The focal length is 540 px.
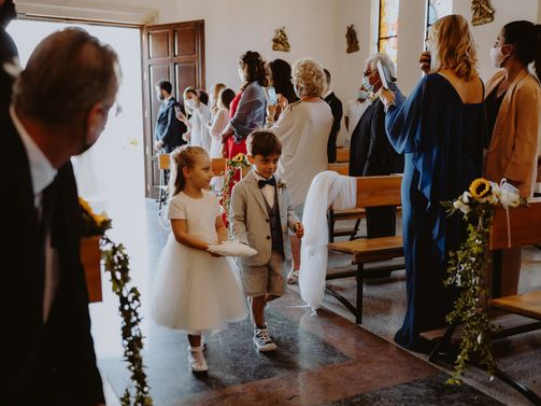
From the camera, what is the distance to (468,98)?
3.29 meters

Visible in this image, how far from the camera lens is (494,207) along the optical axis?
292 centimetres

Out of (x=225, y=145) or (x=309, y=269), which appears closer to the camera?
(x=309, y=269)

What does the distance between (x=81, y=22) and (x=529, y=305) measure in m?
9.48

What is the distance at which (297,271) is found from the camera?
5.04m

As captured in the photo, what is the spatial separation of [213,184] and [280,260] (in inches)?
179

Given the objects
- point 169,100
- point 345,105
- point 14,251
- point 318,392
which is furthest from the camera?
point 345,105

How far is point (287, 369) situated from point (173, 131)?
21.5 feet

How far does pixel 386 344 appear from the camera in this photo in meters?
3.55

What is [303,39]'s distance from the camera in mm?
11954

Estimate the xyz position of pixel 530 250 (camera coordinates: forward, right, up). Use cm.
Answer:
(657, 313, -57)

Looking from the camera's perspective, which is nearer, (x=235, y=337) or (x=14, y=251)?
(x=14, y=251)

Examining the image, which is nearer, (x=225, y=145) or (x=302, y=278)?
(x=302, y=278)

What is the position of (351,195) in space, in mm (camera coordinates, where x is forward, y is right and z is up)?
(4355, 644, 59)

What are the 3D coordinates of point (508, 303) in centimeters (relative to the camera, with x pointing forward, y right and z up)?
(276, 120, -51)

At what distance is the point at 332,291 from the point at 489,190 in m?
1.85

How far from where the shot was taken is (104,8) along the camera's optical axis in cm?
968

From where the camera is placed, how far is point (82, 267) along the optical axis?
4.55 ft

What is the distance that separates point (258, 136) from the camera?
3326mm

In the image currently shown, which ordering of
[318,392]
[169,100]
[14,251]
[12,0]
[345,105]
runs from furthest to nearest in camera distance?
[345,105]
[169,100]
[318,392]
[12,0]
[14,251]

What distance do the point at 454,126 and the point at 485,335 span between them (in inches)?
47.8

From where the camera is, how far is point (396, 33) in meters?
10.9

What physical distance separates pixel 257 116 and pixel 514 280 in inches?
111
